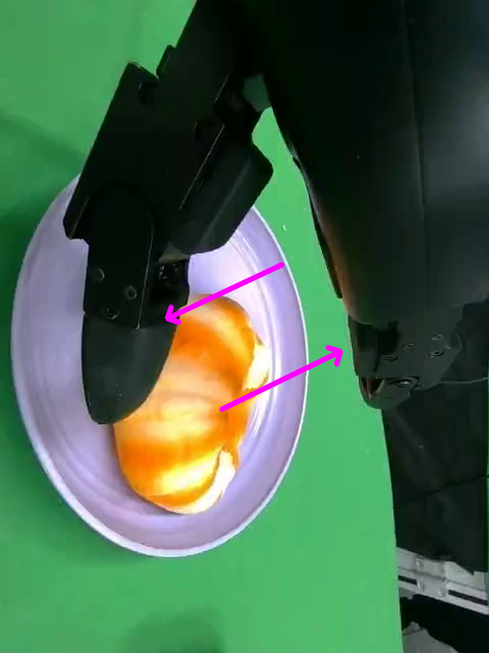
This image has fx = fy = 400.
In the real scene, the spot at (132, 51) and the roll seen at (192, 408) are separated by 20 centimeters, point to point.
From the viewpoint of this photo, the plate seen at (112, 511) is 17 centimeters away.
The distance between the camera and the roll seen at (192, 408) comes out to 17 centimeters.
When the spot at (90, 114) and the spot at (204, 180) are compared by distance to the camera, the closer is the spot at (204, 180).
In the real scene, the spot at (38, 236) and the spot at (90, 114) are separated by 8 centimeters, point to point.
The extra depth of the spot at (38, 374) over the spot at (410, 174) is 10 centimeters.
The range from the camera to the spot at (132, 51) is 22 centimeters.
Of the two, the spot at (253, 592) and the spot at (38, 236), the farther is the spot at (253, 592).
